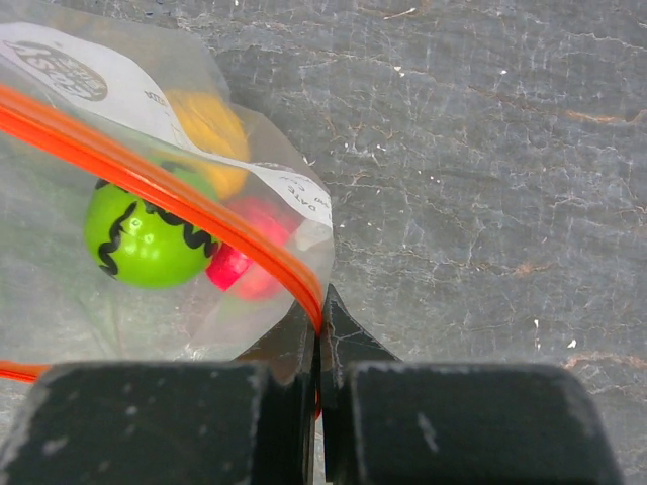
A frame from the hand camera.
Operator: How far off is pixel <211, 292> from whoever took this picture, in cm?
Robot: Roughly 36.0 cm from the viewpoint.
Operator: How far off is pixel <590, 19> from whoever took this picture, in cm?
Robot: Roughly 40.5 cm from the viewpoint.
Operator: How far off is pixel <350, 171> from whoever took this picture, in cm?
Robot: Roughly 37.5 cm from the viewpoint.
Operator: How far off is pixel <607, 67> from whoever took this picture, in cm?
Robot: Roughly 40.8 cm from the viewpoint.
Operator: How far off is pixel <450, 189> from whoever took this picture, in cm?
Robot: Roughly 38.8 cm from the viewpoint.
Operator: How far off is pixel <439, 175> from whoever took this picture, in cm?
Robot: Roughly 38.6 cm from the viewpoint.
